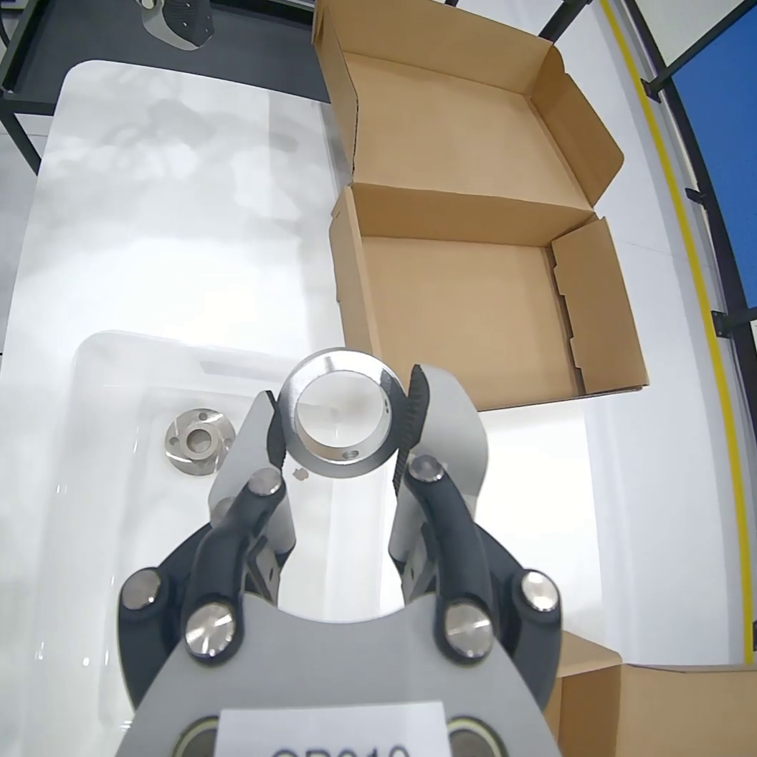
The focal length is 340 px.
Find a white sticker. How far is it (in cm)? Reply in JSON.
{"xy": [412, 729], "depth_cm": 4.6}
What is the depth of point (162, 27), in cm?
20.4
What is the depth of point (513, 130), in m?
0.40
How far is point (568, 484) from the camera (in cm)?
39.0
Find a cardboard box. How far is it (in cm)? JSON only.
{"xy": [476, 261], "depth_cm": 41.5}
